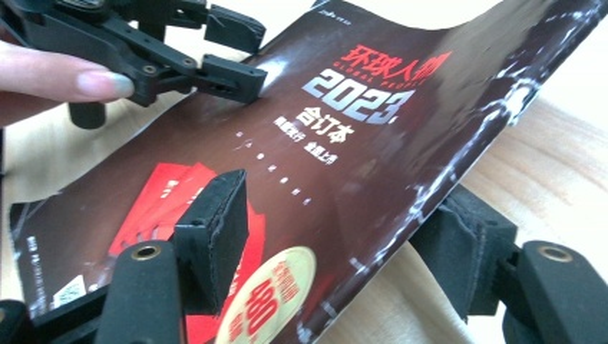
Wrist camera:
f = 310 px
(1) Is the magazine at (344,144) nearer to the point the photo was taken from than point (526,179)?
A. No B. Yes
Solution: A
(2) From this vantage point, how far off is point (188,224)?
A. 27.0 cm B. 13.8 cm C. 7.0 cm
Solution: C
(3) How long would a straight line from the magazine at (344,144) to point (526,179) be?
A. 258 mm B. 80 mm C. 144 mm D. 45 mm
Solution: B
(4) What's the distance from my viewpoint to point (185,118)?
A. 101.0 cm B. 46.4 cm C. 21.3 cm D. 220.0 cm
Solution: C
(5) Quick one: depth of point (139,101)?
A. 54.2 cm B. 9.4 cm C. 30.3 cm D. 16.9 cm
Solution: D
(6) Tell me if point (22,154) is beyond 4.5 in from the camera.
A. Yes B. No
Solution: A
